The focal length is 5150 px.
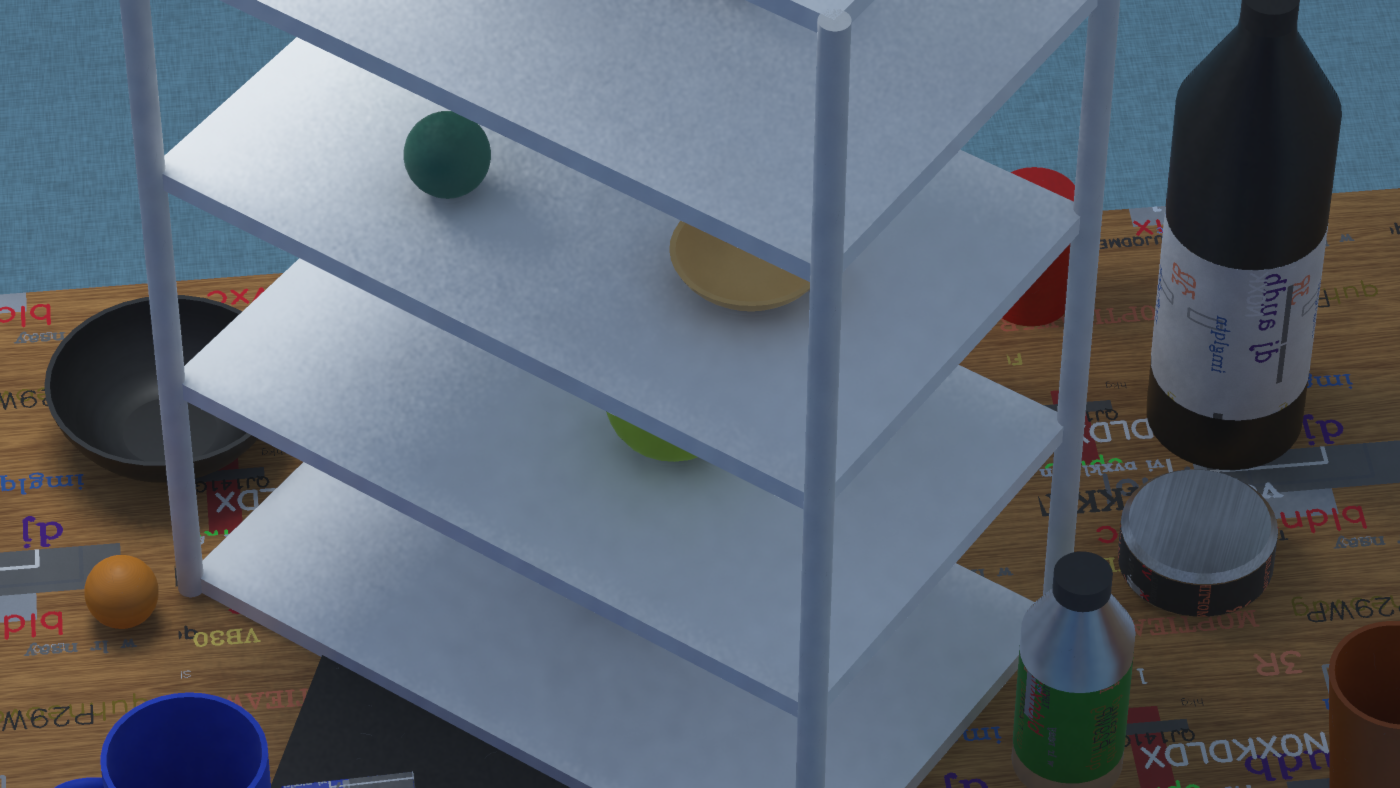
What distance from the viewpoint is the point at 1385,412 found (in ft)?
9.50

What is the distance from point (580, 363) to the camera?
97.68 inches

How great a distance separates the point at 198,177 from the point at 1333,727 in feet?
2.10

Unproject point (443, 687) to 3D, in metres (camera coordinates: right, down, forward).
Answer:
(-0.136, 0.156, 2.733)

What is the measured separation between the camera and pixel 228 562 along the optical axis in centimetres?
279.5

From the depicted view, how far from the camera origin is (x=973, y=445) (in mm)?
2652

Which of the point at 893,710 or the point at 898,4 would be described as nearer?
the point at 898,4

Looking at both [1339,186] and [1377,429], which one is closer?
[1377,429]

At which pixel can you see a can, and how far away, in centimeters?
(1197, 543), 277.7 centimeters

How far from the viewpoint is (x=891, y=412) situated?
2.46 m

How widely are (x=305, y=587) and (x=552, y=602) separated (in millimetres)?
134

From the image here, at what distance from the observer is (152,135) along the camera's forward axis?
100.44 inches

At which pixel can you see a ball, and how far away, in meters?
(121, 591), 2.749 meters

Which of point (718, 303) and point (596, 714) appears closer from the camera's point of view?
point (718, 303)

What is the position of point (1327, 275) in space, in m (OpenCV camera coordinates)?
(0.362, -0.068, 2.973)

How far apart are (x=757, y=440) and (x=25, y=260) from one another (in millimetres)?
1565

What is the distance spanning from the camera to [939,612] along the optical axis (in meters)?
2.77

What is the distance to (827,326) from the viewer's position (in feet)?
7.63

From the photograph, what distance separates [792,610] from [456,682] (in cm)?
24.5
